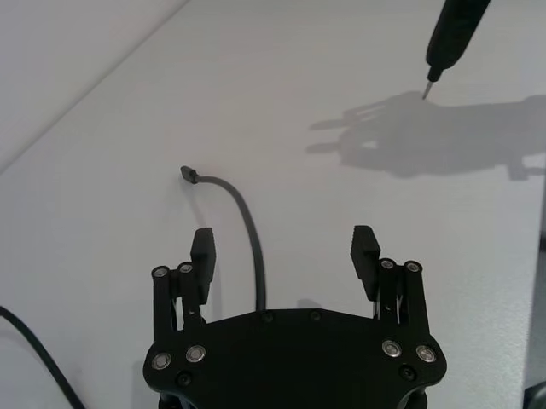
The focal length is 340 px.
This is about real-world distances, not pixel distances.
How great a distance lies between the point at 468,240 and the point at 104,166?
1.343ft

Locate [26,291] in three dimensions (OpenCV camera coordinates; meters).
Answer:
(-0.234, 0.082, 0.317)

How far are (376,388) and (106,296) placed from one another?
0.929 feet

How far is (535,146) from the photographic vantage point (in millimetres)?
275

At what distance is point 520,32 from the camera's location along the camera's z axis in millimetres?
356

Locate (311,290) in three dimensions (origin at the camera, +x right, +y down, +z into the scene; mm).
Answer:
(30, 64, 254)

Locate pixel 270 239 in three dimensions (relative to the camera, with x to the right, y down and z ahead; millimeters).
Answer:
(-1, 28, 289)

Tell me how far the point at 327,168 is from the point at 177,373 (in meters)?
0.24

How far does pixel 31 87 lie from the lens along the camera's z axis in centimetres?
44.5

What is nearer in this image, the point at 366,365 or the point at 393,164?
the point at 366,365

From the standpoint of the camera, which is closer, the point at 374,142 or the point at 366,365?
the point at 366,365

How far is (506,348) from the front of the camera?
0.20m

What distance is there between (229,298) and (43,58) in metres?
0.43

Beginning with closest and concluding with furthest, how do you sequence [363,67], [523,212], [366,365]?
1. [366,365]
2. [523,212]
3. [363,67]

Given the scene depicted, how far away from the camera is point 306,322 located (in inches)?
4.44

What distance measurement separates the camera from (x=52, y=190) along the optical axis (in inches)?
16.07

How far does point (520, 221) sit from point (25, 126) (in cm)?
56.6

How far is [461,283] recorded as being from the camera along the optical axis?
0.23 metres

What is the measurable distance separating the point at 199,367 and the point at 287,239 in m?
0.19

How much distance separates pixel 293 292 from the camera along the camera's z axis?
0.26 metres

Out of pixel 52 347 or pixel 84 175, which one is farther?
pixel 84 175

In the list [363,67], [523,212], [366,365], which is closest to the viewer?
[366,365]

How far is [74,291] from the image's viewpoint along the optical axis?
12.33 inches
